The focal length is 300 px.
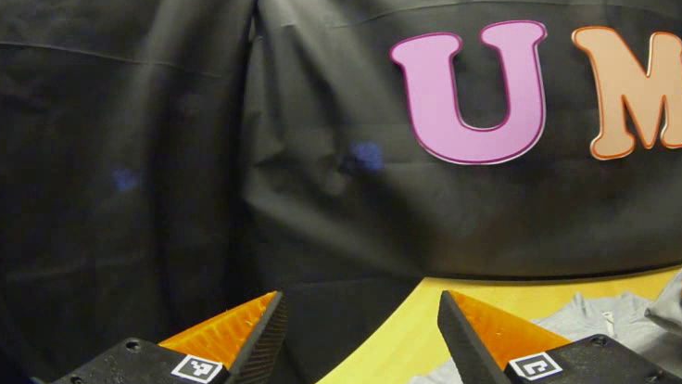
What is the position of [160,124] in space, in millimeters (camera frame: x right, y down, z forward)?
(-324, -126, 446)

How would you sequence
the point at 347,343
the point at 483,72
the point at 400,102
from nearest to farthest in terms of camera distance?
the point at 483,72
the point at 400,102
the point at 347,343

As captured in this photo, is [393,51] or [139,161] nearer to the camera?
[139,161]

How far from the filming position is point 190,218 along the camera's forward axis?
20.81 inches

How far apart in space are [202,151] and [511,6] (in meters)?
0.740

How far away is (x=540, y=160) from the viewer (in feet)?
1.610

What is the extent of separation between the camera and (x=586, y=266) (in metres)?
0.485

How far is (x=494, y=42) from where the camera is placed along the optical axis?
463mm

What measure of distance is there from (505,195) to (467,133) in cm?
16.7

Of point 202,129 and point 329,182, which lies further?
point 329,182

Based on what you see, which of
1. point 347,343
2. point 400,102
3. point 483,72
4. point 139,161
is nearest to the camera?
point 139,161

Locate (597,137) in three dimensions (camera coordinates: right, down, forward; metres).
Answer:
(0.510, -0.108, 0.419)

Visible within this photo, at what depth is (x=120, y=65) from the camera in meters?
0.350

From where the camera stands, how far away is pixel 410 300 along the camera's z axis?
609 millimetres

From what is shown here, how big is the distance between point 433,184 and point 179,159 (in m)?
0.513

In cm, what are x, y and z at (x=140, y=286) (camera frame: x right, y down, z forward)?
(-35.4, 19.7, 41.2)

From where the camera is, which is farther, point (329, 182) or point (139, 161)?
point (329, 182)

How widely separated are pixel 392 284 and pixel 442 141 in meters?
0.403

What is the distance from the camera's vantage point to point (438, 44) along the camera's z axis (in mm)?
521

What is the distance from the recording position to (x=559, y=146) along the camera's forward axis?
1.526 feet

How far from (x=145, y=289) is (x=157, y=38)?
0.512 metres

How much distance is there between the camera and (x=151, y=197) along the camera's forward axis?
44.4 centimetres

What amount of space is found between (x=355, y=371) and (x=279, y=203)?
44.8cm
